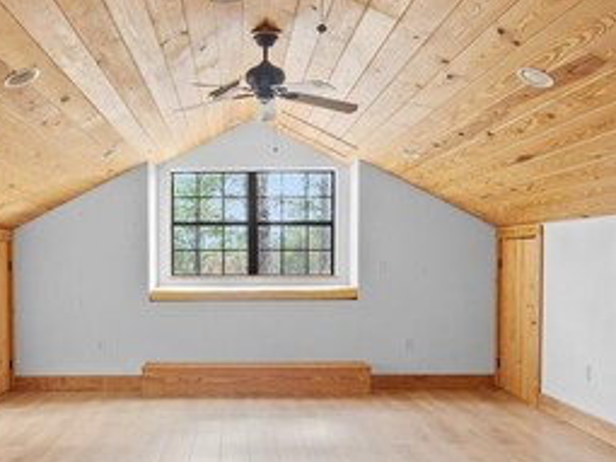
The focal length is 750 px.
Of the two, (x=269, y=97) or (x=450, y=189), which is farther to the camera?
(x=450, y=189)

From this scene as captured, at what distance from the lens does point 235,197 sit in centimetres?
772

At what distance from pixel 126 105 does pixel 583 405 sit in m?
3.86

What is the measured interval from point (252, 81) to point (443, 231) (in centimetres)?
370

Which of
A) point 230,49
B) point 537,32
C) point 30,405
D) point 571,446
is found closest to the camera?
point 537,32

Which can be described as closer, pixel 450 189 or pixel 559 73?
pixel 559 73

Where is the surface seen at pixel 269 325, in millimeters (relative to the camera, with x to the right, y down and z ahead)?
(-387, 920, 7177)

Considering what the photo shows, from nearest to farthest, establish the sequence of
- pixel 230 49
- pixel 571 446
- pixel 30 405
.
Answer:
pixel 230 49
pixel 571 446
pixel 30 405

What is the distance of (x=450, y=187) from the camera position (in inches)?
262

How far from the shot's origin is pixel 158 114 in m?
5.28

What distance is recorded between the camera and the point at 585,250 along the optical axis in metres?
5.76

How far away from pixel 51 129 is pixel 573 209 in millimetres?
3629

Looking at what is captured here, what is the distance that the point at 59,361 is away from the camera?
692 cm

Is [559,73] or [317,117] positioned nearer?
[559,73]

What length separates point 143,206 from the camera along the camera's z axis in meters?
7.13

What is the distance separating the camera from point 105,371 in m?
6.95

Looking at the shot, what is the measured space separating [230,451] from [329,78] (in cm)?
240

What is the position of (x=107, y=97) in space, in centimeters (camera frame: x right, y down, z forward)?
(-115, -74, 429)

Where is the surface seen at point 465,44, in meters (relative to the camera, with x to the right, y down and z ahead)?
(0.65, -0.77, 3.39)

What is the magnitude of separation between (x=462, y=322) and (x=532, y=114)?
3726mm

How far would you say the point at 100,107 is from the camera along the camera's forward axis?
443 centimetres

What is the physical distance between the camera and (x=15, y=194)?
18.3ft

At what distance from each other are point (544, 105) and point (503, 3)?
0.96m
